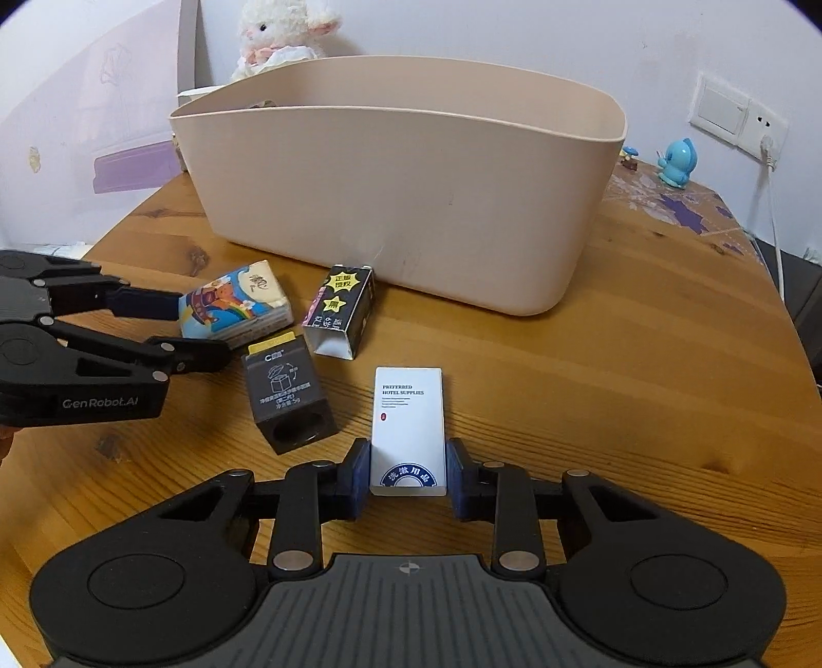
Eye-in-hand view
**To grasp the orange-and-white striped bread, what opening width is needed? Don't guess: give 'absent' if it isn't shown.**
absent

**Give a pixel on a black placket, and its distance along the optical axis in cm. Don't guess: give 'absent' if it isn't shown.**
absent

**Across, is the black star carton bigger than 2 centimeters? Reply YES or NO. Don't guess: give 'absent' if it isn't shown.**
YES

